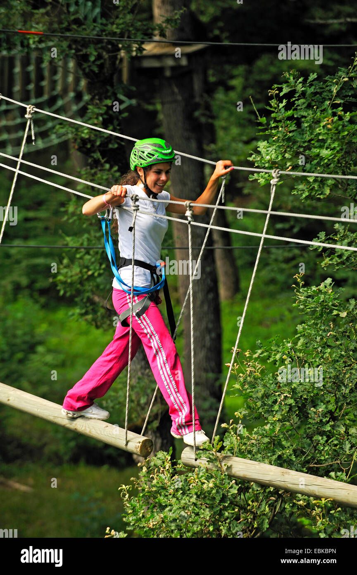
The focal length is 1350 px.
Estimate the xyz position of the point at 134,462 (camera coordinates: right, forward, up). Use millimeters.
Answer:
(-537, 16594, -2157)

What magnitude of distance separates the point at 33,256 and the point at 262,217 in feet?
20.1

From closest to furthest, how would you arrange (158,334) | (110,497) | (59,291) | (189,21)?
(158,334)
(189,21)
(110,497)
(59,291)

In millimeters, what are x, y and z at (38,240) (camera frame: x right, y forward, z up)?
(-2508, 24062, 846)

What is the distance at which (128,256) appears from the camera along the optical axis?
630 cm

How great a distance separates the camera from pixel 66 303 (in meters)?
23.9

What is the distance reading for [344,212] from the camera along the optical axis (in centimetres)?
843

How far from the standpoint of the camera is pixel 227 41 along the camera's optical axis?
1379cm

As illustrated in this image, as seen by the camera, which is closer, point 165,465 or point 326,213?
point 165,465

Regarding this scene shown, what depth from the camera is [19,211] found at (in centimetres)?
2533

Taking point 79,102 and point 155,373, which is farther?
point 79,102

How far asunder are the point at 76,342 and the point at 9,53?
1144 cm

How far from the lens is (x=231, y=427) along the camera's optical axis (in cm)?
694

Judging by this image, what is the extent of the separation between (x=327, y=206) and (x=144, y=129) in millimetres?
2720

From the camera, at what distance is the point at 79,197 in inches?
462

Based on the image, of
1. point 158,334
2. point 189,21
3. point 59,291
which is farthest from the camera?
point 59,291

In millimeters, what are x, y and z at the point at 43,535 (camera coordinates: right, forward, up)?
(-1646, 16375, -3014)

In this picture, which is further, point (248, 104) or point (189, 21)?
point (248, 104)

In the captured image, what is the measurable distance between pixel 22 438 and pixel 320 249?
486 inches

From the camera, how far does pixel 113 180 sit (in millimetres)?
10211

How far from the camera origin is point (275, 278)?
19109mm

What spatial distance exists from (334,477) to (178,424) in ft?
3.38

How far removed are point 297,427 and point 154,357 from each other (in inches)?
60.0
